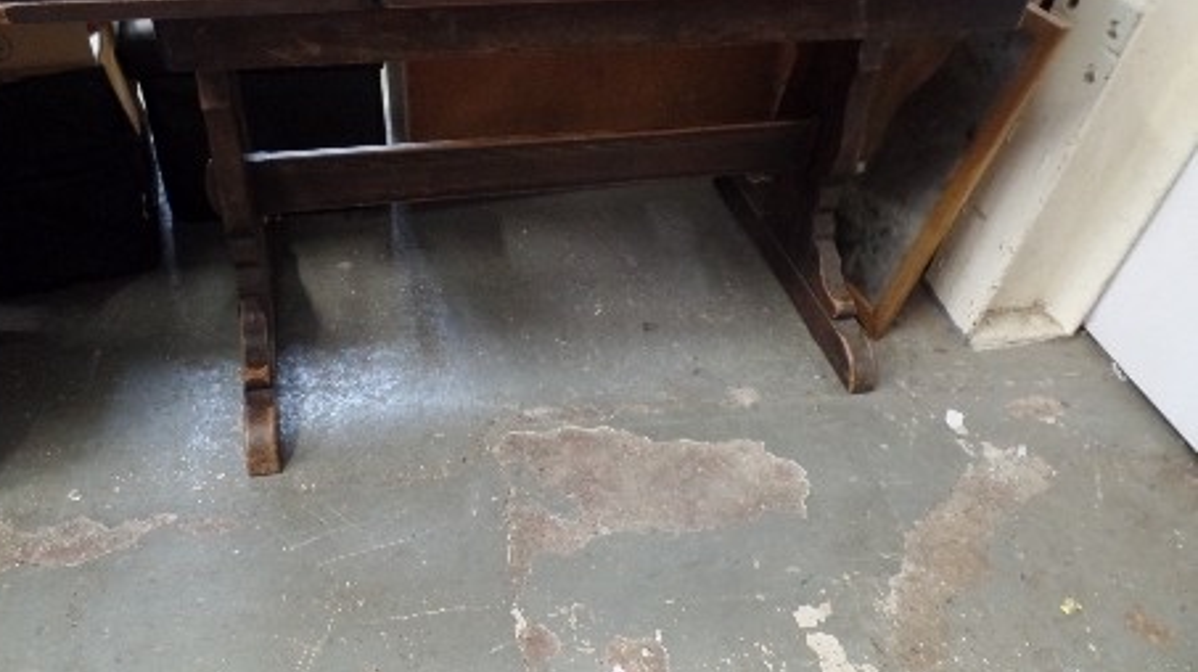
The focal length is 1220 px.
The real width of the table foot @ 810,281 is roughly 0.3 feet.
